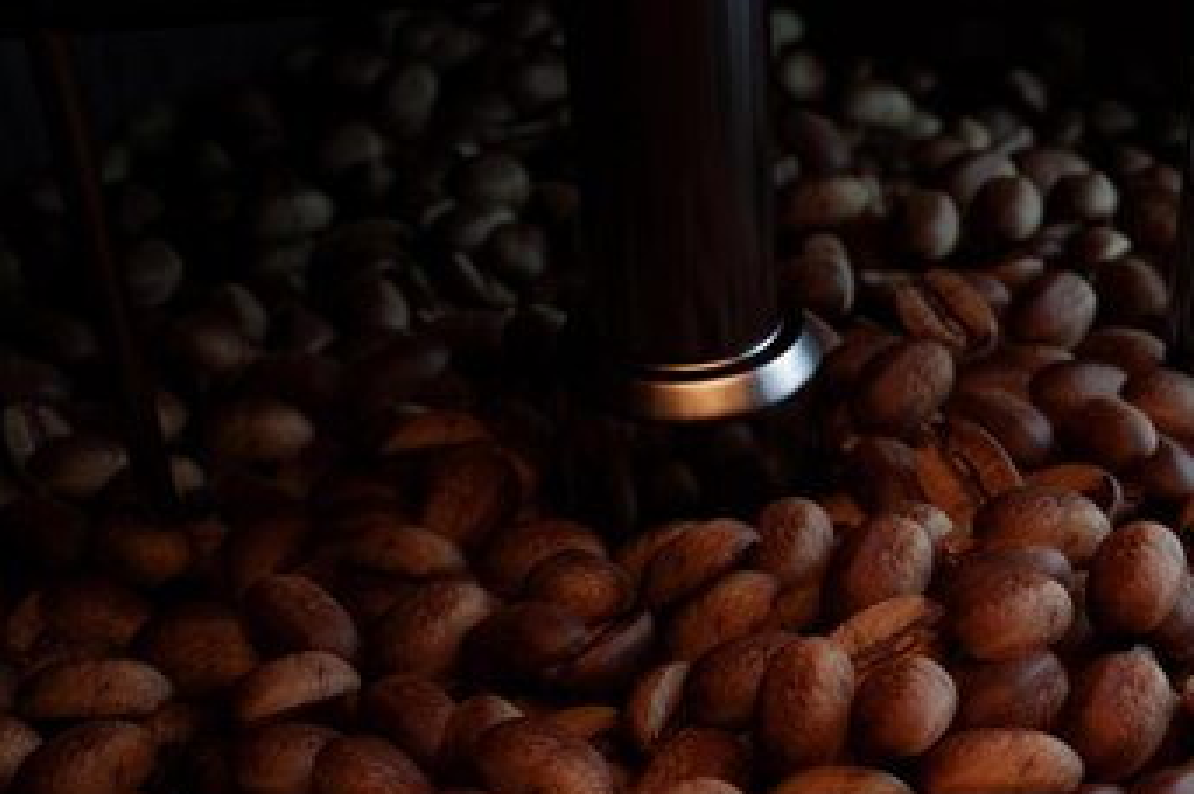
Q1. How long is the metallic ring in actual size (centimeters)? Number only.
A1. 2.2

Q2. What's the depth to the metallic ring (centimeters)? Number only.
A2. 29.8

